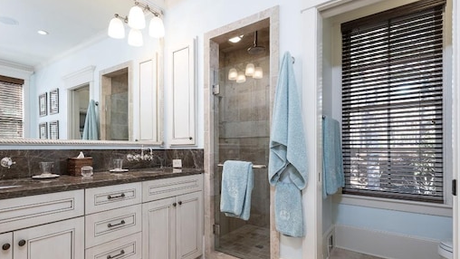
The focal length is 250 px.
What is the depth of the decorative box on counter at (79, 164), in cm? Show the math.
Endpoints: (66, 166), (92, 166)
Real span ≈ 20.1 cm
Apparent span = 92 − 66 = 26 px
Depth = focal length × real span / apparent span = 250 × 20.1 / 26 = 193.3 cm
